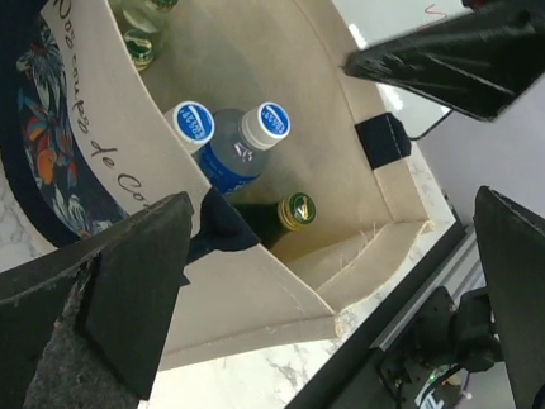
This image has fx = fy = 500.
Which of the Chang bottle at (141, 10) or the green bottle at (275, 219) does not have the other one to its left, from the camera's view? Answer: the Chang bottle
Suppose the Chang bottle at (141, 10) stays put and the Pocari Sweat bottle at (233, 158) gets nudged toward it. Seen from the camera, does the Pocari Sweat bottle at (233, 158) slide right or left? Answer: left
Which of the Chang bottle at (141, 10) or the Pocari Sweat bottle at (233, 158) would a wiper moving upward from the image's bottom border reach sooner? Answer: the Pocari Sweat bottle
